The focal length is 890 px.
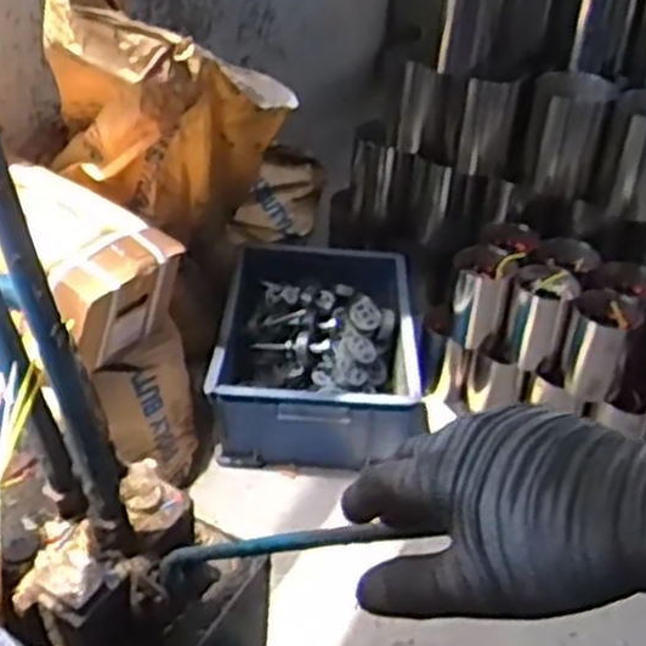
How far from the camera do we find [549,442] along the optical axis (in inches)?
15.81

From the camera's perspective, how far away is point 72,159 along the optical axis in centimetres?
133.4

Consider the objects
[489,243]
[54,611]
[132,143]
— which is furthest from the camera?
[489,243]

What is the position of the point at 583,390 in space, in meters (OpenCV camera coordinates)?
(0.351, 0.088, 1.271)

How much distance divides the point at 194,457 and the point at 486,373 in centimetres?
45.0

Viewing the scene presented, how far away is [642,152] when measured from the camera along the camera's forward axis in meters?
1.28

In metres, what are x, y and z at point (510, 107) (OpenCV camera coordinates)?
(0.276, -0.321, 1.331)

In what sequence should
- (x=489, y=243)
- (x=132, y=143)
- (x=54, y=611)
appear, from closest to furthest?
(x=54, y=611)
(x=132, y=143)
(x=489, y=243)

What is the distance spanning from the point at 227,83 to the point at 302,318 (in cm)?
40.1

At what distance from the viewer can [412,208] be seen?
59.43 inches

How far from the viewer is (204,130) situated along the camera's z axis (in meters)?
1.19

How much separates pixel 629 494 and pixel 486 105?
1.07 metres

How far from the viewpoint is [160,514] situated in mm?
800

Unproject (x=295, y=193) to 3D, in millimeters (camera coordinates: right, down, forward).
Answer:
(-48, -226, 1539)

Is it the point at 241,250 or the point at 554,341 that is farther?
the point at 241,250

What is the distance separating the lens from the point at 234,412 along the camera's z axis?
124.8 centimetres

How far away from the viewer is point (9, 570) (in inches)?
29.07

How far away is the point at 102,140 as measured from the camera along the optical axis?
1.23 metres

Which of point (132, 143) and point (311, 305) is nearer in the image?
point (132, 143)

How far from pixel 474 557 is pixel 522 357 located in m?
0.97

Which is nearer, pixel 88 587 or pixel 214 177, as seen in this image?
pixel 88 587

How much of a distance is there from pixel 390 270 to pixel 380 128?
0.24 metres

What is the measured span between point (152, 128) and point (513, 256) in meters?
0.55
